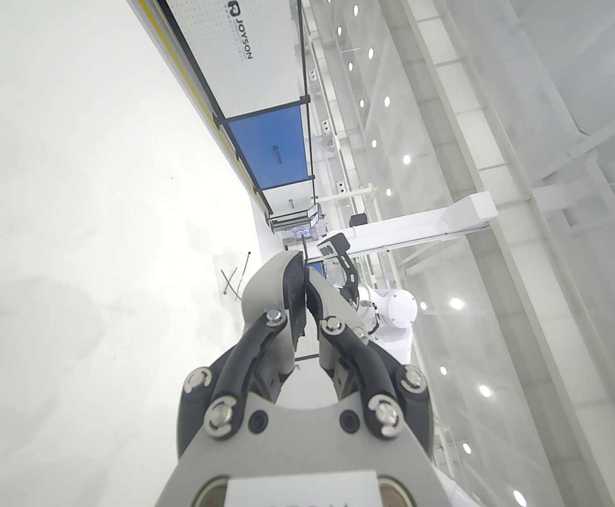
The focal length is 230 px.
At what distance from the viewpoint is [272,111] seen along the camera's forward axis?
2.38 meters

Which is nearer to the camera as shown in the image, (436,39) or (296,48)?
(296,48)

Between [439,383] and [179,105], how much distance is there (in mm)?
5090

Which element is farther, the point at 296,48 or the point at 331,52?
the point at 331,52

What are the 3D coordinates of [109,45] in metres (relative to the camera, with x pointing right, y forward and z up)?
(-0.208, 0.221, 0.240)

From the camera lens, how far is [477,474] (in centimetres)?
322.6

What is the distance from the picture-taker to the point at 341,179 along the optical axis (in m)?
5.09

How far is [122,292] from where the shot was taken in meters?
0.19

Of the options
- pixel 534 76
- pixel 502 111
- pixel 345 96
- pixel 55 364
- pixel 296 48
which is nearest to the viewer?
pixel 55 364

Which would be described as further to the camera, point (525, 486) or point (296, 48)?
point (525, 486)

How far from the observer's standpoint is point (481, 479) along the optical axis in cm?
315.0

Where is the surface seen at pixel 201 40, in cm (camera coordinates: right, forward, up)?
(-79.8, 166.3, 178.8)

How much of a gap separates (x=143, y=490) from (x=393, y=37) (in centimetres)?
562.2

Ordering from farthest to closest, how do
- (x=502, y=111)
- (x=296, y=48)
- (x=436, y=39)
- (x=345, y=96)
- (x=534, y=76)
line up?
(x=345, y=96) → (x=436, y=39) → (x=502, y=111) → (x=534, y=76) → (x=296, y=48)

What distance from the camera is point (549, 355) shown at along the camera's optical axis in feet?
6.96

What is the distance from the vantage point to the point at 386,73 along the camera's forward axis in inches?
158.47

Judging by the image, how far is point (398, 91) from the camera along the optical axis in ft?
12.60

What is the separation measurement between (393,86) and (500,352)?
15.159 feet

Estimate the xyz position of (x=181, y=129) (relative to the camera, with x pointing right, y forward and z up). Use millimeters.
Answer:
(-201, 358, 230)

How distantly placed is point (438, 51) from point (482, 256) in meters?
3.01

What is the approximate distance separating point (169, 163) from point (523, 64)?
12.704ft

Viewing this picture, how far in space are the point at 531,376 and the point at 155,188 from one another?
3737mm

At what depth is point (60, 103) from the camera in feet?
0.53
